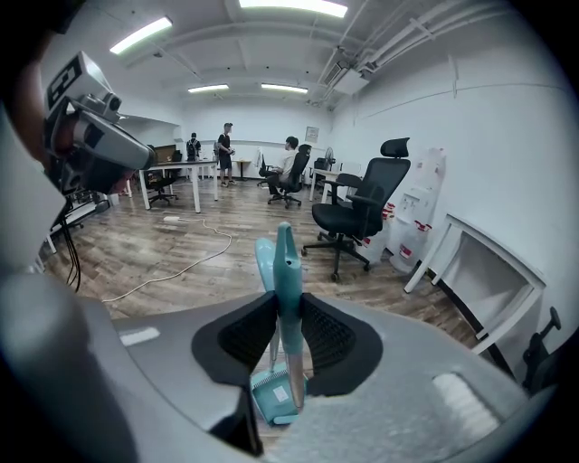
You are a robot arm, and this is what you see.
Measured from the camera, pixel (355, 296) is 0.90 m away.
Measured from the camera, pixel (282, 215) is 2.14 m away.
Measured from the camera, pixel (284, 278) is 0.10 m away.
